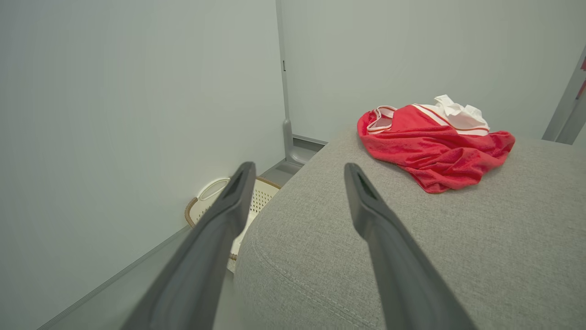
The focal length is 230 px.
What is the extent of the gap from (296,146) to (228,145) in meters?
0.551

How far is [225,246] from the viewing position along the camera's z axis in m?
0.075

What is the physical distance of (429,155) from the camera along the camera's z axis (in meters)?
0.317

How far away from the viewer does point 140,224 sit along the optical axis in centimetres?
52.5

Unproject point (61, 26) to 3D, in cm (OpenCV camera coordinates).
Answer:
(-37.3, -21.2, 33.3)

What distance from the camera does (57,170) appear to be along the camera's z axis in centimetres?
37.7

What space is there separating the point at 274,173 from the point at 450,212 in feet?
2.417

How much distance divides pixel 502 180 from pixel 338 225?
0.798 ft

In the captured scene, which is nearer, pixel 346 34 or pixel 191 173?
pixel 191 173

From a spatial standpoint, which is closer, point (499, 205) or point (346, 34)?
point (499, 205)

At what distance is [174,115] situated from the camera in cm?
52.3

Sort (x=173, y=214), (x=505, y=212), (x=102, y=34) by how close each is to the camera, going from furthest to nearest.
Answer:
(x=173, y=214), (x=102, y=34), (x=505, y=212)

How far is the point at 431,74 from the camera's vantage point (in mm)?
725

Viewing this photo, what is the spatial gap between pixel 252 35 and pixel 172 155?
407 millimetres

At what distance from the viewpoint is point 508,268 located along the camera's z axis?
208 mm

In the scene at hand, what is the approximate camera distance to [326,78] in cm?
92.9

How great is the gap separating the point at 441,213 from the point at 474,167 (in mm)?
80

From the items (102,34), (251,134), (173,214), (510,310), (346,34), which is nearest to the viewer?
(510,310)

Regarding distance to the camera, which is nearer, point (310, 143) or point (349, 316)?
point (349, 316)

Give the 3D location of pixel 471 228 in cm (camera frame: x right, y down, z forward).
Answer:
(20.1, 7.9, 24.8)

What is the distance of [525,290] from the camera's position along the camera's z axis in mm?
191

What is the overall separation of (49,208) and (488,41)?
1.104 meters

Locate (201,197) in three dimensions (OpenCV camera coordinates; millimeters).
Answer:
(-265, 112, 638)
